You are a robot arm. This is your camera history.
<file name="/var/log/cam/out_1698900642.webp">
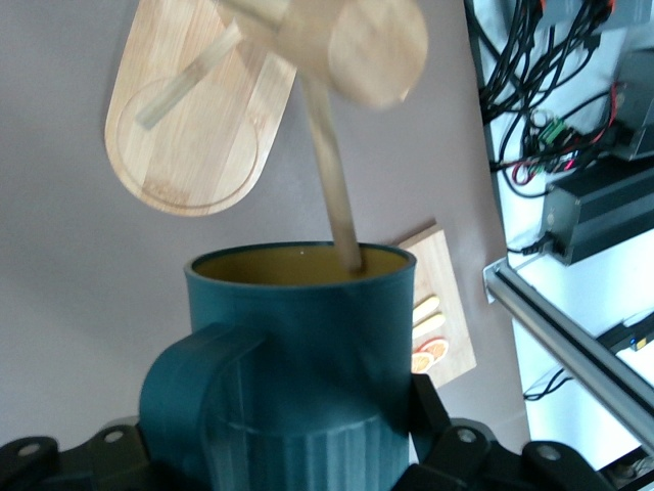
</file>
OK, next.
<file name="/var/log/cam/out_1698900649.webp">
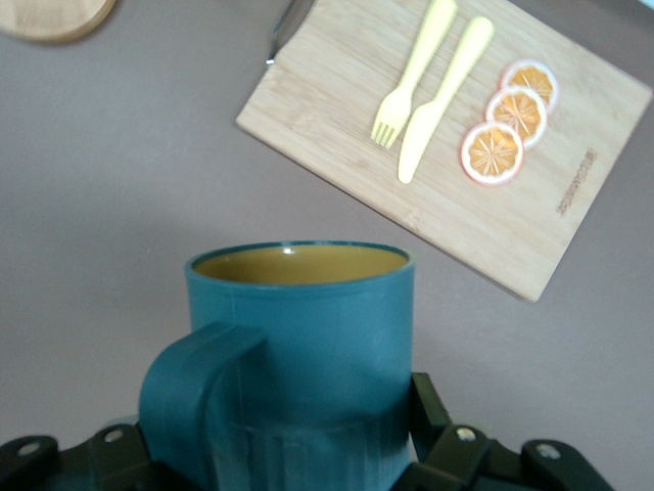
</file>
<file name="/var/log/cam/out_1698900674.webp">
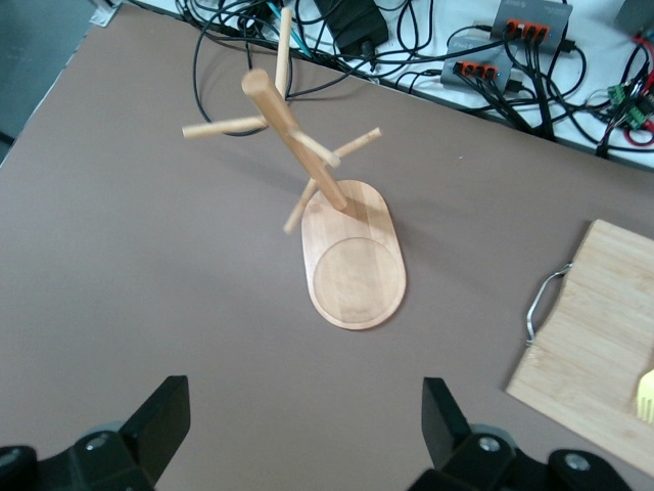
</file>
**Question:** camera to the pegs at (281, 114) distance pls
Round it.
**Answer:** About 35 cm

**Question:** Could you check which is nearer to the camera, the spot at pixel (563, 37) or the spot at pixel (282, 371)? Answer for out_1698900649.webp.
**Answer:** The spot at pixel (282, 371)

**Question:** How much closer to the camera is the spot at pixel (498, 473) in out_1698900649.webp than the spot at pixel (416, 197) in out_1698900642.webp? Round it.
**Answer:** 38 cm

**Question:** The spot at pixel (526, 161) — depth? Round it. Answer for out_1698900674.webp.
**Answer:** About 54 cm

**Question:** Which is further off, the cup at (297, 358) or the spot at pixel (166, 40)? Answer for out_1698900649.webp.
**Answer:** The spot at pixel (166, 40)

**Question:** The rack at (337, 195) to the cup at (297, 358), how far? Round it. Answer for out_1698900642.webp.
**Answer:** About 34 cm

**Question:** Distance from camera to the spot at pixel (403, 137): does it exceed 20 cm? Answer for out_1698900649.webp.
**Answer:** Yes

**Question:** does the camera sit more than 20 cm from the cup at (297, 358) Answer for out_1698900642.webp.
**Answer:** No

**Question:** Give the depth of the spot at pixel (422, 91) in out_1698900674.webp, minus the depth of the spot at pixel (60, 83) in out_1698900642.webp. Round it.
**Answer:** 30 cm

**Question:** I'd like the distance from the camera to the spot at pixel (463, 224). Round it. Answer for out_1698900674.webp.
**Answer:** About 54 cm

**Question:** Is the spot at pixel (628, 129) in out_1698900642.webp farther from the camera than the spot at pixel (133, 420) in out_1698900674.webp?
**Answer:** Yes

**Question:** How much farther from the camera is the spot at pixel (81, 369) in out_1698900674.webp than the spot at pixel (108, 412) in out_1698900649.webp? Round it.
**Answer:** 28 cm

